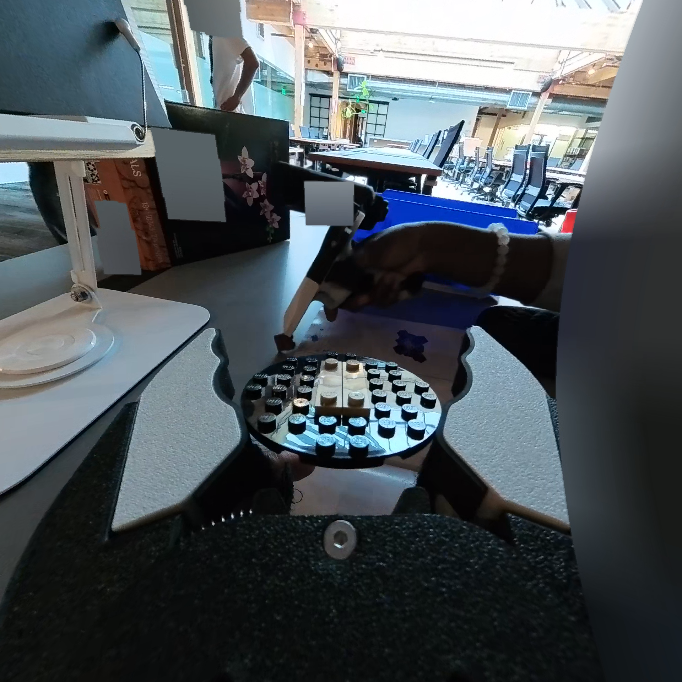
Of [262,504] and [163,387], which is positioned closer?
[262,504]

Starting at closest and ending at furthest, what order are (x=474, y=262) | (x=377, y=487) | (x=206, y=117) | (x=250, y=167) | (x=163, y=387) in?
(x=163, y=387) → (x=377, y=487) → (x=474, y=262) → (x=206, y=117) → (x=250, y=167)

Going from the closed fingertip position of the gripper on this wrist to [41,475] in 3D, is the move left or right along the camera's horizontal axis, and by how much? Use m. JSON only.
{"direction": "left", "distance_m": 0.169}

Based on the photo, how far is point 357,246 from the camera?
0.990 feet

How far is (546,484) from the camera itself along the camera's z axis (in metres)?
0.06

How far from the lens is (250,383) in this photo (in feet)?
0.41

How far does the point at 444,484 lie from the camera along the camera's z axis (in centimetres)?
7.1

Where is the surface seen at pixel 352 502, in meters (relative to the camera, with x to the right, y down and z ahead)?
(0.007, 0.093, 0.164)

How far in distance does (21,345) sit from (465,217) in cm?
47.0

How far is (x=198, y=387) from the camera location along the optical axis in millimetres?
88

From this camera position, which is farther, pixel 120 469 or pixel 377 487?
pixel 377 487

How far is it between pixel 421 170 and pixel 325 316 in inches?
61.29

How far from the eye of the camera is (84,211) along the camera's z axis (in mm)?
242

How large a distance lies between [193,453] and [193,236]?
43.6 centimetres

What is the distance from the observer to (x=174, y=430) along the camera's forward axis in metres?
0.07

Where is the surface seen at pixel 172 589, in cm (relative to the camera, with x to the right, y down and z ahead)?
(-2.6, 3.9, 4.4)

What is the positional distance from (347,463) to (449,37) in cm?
679.6

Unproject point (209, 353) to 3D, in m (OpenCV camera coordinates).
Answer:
(-0.048, 0.005, 0.104)

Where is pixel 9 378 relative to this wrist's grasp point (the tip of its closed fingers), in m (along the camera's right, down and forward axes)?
(-0.239, 0.036, 0.062)

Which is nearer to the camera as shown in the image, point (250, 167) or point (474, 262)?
point (474, 262)

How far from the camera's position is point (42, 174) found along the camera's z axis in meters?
1.65

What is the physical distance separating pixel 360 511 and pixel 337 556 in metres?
0.13

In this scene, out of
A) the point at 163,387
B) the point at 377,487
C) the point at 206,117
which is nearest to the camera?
the point at 163,387

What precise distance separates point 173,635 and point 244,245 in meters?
0.52

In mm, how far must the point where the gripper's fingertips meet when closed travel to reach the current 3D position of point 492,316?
269

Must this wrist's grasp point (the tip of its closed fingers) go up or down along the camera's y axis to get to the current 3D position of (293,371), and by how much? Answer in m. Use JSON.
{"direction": "down", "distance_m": 0.023}

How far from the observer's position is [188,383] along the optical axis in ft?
0.29
